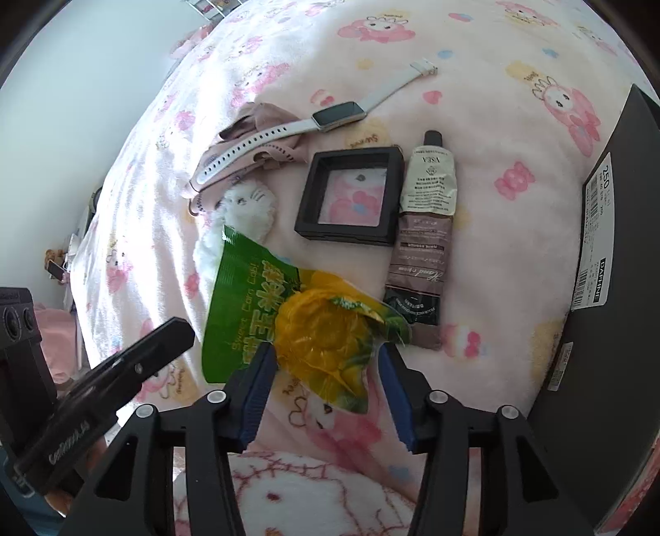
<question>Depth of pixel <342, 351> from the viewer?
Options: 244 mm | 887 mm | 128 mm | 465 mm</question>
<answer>128 mm</answer>
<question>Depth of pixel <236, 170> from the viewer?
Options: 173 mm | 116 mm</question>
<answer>173 mm</answer>
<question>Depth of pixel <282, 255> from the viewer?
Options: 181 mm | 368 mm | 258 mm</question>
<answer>181 mm</answer>
